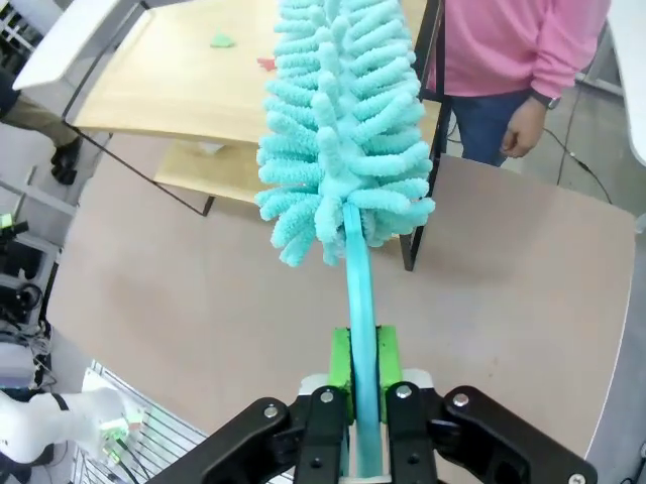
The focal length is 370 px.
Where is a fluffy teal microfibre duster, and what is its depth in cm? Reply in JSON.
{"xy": [344, 108], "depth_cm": 14.7}
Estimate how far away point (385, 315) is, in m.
0.541
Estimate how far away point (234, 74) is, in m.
0.297
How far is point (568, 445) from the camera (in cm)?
41.0
